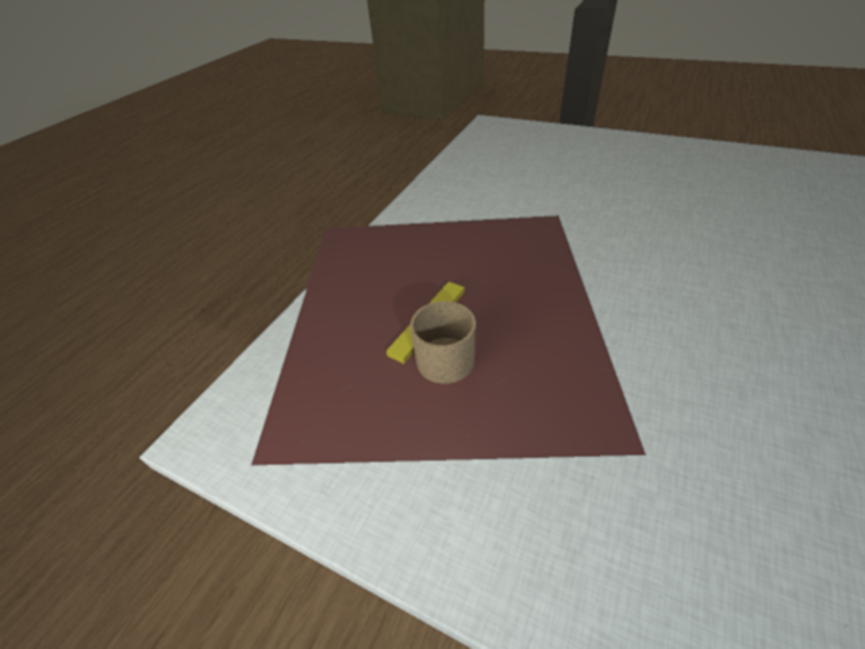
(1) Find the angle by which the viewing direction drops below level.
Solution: roughly 45°
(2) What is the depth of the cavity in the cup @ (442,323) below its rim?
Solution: roughly 6.4 centimetres
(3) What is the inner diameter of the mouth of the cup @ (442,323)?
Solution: roughly 7.1 centimetres
